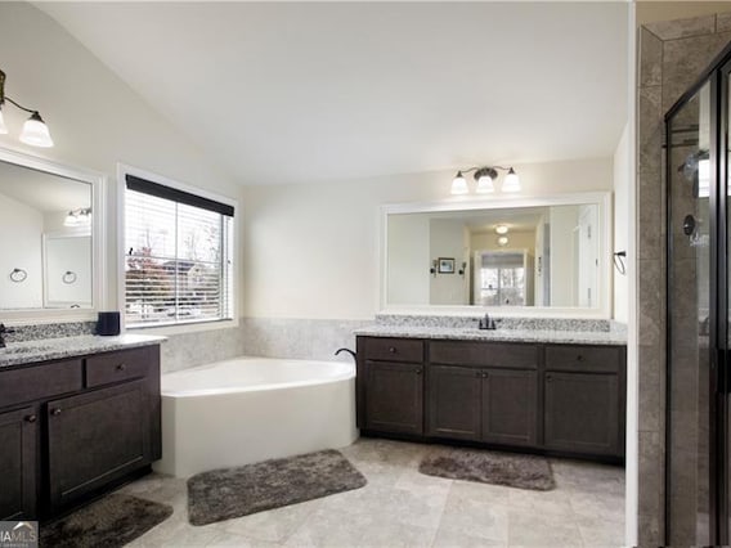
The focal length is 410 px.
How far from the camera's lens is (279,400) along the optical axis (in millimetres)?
2840

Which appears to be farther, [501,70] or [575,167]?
[575,167]

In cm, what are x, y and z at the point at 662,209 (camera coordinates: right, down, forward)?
(122, -27, 166)

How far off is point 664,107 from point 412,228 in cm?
219

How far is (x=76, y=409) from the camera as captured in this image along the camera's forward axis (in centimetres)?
209

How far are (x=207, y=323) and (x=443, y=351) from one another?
2.12 m

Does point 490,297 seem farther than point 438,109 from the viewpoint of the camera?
Yes

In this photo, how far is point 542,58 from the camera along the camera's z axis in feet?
7.69

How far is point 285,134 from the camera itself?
331 centimetres

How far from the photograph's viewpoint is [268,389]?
2825 millimetres

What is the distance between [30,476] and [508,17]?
3.26 m

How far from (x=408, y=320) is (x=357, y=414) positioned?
3.05 ft

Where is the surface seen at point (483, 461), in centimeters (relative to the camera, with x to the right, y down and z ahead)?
(80, 128, 276)

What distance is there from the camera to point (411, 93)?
274cm

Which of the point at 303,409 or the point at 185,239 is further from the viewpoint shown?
the point at 185,239

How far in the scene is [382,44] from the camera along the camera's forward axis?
238 cm

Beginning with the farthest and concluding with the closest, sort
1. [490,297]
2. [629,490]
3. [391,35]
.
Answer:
[490,297]
[391,35]
[629,490]

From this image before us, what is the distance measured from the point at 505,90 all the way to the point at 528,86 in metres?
0.14

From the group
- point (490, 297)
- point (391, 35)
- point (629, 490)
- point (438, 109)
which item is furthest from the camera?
point (490, 297)

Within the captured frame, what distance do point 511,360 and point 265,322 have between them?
2.36m

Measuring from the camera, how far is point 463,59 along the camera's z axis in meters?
2.42

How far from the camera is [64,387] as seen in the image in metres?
2.05

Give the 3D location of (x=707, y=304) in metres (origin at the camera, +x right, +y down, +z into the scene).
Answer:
(1.25, 0.11, 1.48)
